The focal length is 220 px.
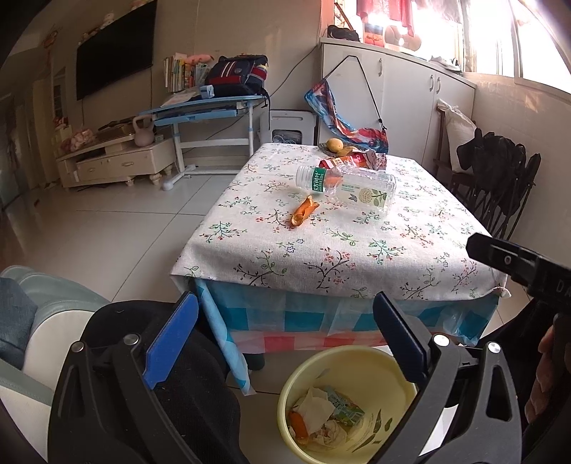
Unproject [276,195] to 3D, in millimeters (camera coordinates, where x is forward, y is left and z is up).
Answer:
(359, 12, 59)

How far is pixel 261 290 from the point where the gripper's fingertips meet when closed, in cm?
14.9

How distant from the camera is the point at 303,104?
1400 millimetres

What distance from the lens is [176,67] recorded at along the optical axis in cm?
109.5

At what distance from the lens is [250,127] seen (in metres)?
1.33

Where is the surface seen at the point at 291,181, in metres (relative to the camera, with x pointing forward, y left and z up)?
(0.412, -0.013, 0.096)

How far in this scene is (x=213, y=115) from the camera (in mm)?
1074

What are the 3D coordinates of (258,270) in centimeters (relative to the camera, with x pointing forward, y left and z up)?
(24.5, 2.9, -4.3)

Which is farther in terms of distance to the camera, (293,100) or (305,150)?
(293,100)

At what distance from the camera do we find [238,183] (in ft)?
1.29

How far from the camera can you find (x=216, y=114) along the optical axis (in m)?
1.07

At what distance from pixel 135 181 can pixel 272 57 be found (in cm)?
148.4

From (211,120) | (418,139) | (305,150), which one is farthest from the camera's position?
(211,120)

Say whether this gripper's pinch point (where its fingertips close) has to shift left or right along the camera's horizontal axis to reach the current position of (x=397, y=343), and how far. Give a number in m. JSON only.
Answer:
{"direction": "right", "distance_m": 0.047}

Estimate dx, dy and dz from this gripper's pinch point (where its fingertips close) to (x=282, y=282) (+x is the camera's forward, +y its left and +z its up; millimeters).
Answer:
(115, 1, -23)

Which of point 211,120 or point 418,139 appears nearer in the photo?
point 418,139

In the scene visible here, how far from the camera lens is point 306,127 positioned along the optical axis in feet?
4.30

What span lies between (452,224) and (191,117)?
1.31 meters

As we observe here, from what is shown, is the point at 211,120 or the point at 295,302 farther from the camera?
the point at 211,120

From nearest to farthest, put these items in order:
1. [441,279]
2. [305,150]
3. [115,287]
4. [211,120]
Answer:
[441,279]
[305,150]
[115,287]
[211,120]

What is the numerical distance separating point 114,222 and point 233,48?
1.46 m

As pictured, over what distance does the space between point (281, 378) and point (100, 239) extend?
3.868 ft

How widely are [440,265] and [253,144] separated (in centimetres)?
144.3

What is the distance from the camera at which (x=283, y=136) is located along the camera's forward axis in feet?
4.47

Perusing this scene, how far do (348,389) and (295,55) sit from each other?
5.900 ft

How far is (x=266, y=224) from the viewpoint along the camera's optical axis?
11.37 inches

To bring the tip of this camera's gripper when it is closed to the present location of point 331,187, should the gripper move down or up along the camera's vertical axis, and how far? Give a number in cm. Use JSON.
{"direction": "up", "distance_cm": 10.3}
